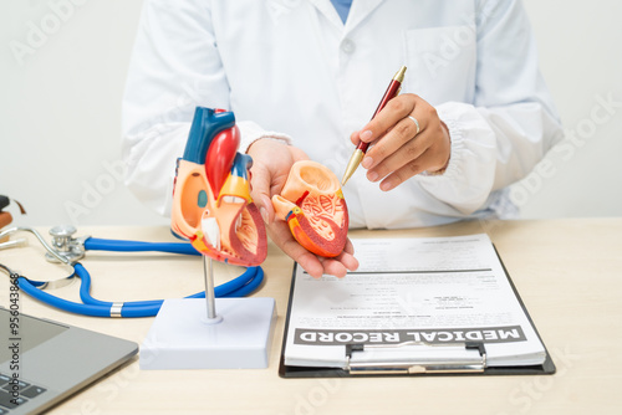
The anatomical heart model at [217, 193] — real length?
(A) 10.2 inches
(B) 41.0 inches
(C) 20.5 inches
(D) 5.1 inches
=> D
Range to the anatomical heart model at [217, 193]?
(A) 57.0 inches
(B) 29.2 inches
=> B
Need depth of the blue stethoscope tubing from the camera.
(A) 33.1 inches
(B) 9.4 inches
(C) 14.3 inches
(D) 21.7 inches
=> A
